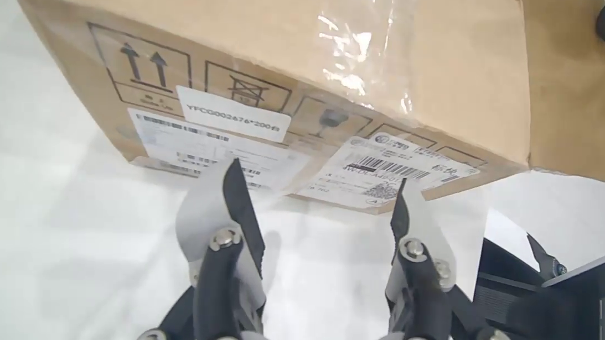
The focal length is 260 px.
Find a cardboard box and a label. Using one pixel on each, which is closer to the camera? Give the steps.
Cardboard box: at (290, 31), depth ≈ 10.1 cm
Label: at (202, 108), depth ≈ 12.3 cm
Compare the depths: 10.1 < 12.3
Answer: cardboard box
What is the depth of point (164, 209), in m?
0.210
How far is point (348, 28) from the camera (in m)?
0.114
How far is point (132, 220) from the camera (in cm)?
19.9
